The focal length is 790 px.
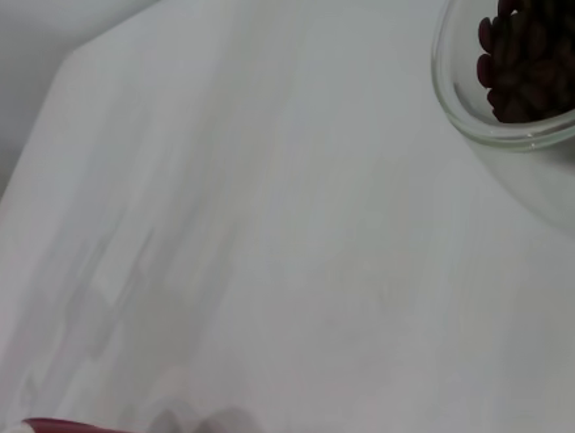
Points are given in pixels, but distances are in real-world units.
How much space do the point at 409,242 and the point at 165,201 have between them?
229 mm

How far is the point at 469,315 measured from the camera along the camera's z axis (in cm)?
25.8

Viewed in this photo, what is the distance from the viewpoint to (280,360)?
33.1 centimetres

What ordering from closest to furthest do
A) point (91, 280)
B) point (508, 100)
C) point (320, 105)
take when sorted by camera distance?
point (508, 100), point (320, 105), point (91, 280)

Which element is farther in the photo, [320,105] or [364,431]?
[320,105]

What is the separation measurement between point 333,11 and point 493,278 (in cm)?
20.8

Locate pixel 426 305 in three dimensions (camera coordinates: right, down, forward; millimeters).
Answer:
(49, 31, 275)

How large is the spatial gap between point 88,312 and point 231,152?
0.500 ft

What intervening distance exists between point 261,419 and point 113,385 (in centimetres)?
14.8

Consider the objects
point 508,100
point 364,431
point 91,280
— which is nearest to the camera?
point 508,100

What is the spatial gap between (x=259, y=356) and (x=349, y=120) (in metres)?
0.113

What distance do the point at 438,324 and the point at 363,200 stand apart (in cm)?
7.8

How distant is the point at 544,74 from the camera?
18.8 cm

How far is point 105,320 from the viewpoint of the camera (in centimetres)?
48.9

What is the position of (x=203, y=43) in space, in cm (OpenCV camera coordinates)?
(-5.7, -11.7, 54.2)

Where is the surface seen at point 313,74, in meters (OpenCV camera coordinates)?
(0.013, -0.073, 0.405)

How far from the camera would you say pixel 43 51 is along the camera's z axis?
32.17 inches

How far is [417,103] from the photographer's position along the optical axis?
0.325 m

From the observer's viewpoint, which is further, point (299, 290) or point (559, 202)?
point (299, 290)

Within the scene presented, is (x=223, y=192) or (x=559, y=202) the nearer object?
(x=559, y=202)

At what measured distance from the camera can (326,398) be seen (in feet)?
0.980

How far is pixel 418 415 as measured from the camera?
0.851 ft

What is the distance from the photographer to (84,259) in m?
0.560
